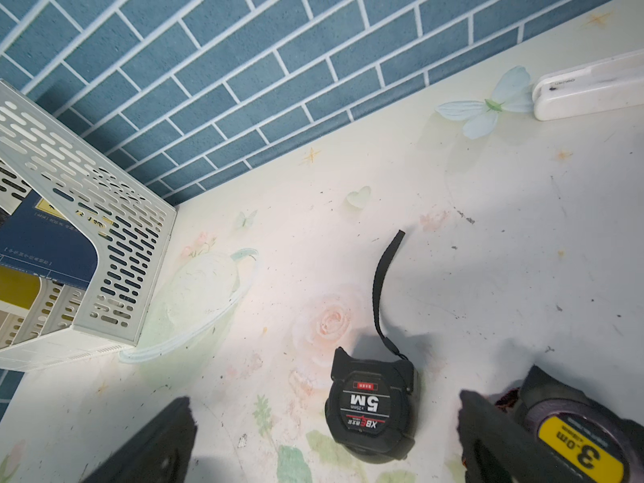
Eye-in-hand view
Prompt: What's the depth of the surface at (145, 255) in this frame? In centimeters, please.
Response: 46.8

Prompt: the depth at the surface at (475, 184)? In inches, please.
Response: 11.8

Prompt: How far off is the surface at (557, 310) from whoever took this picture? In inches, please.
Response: 8.5

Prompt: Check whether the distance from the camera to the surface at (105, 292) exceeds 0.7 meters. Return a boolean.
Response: false

